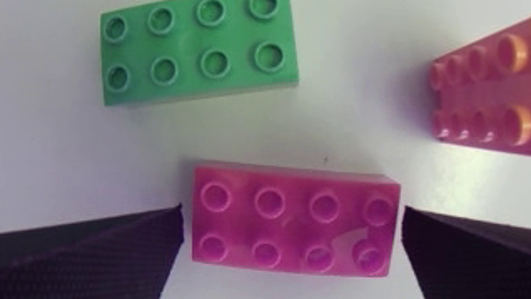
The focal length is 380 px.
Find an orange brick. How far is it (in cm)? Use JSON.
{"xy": [515, 86], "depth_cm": 7.8}
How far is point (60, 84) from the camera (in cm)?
13.0
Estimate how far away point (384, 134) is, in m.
0.13
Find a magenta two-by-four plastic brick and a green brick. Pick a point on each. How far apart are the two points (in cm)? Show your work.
Magenta two-by-four plastic brick: pixel (284, 219), depth ~ 11.0 cm
Green brick: pixel (202, 45), depth ~ 11.1 cm
Offset in the image plane ~ 5.7 cm
Depth offset = 11.1 - 11.0 = 0.1 cm
Total distance = sqrt(offset in the image plane**2 + depth offset**2) = sqrt(5.7**2 + 0.1**2) = 5.7 cm
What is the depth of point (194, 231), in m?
0.11
